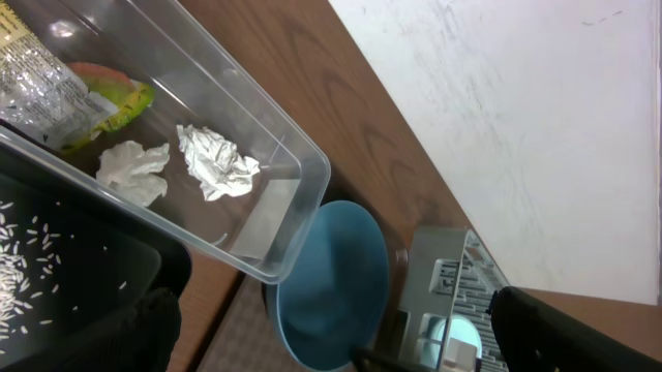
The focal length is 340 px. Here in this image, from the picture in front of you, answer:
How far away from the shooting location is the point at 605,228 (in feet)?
2.287

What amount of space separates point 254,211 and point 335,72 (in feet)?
0.839

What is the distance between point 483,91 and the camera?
530mm

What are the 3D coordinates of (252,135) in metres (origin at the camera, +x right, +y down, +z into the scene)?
(-0.080, -0.051, 0.333)

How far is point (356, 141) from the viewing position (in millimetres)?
528

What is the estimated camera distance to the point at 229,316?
1.146 ft

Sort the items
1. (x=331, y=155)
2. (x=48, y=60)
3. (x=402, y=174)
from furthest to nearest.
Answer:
(x=402, y=174) → (x=331, y=155) → (x=48, y=60)

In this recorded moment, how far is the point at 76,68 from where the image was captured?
0.242m

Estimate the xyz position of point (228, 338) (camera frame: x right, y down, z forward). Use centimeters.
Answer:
(-11.0, 15.7, 34.7)

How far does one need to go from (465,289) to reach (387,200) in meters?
0.265

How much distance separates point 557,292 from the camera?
3.333 ft

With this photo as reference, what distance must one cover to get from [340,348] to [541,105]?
46.3 centimetres

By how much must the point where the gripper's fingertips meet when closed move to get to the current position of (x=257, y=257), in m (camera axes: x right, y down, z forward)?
(-0.071, 0.033, 0.220)

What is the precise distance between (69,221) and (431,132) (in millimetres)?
570

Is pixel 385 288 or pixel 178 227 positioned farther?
pixel 385 288

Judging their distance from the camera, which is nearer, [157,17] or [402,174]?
[157,17]

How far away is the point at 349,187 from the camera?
508 mm

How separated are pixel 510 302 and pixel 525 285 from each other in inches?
45.94

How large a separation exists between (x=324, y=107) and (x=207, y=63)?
0.230 m

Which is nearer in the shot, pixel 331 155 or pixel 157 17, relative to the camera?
pixel 157 17

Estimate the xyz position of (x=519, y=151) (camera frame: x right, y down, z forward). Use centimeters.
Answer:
(33.9, -6.5, 60.8)

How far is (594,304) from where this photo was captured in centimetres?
95.4

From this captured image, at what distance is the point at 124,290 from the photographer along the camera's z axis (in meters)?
0.280

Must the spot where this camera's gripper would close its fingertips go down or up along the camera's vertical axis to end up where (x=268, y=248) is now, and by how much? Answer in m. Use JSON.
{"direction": "down", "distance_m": 0.024}

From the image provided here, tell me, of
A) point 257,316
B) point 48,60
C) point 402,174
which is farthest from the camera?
point 402,174

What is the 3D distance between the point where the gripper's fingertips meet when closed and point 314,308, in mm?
366

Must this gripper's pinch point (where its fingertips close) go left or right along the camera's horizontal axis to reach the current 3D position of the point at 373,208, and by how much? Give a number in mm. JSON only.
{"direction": "right", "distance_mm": 67}
